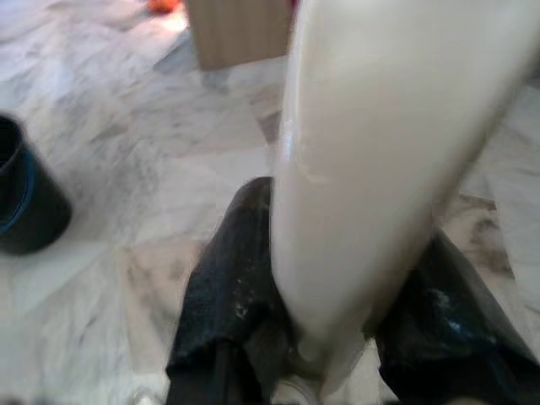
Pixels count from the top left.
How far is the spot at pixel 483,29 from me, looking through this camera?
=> 7.1 cm.
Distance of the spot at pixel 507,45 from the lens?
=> 7.2 cm.
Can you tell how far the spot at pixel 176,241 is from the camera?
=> 90.0 cm.
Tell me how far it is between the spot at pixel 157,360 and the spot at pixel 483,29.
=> 83.4 cm.
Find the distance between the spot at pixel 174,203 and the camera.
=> 97.2 cm.
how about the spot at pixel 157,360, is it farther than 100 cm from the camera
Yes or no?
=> No.
